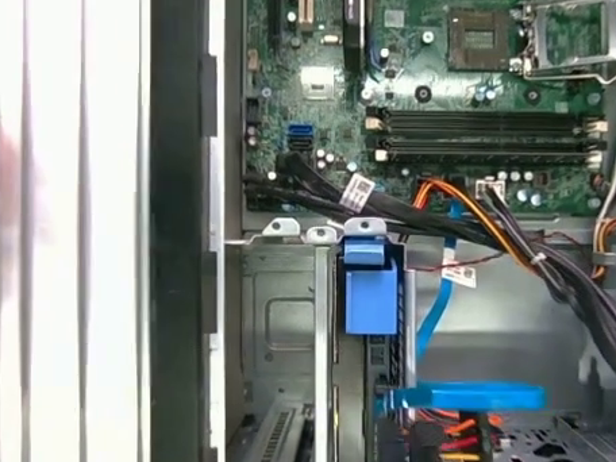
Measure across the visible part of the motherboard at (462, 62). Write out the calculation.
Actual span ≈ 22.2 cm
Endpoints: (247, 61), (583, 63)
Span in the image = √((583 − 247)² + (63 − 61)²) = 336 px
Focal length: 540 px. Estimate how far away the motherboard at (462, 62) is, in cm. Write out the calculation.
Depth = focal length × actual span / span in the image = 540 × 22.2 / 336 = 35.7 cm
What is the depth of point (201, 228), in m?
0.203
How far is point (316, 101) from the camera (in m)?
0.359
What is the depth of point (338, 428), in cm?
22.5
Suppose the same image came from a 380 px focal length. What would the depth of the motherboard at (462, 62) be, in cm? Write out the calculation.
Depth = focal length × actual span / span in the image = 380 × 22.2 / 336 = 25.1 cm
